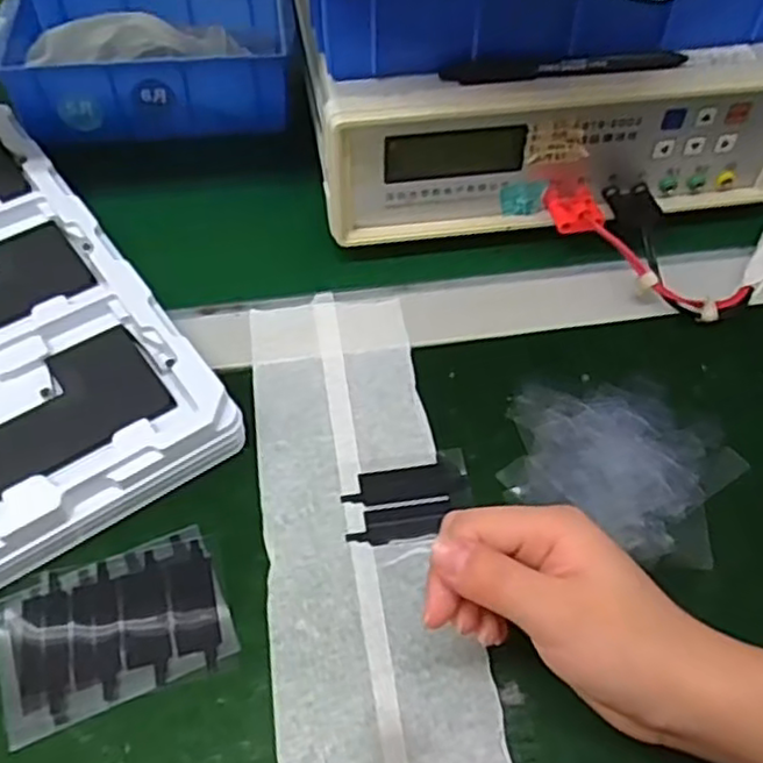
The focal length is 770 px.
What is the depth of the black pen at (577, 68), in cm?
43.0
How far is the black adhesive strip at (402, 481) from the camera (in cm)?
38.2
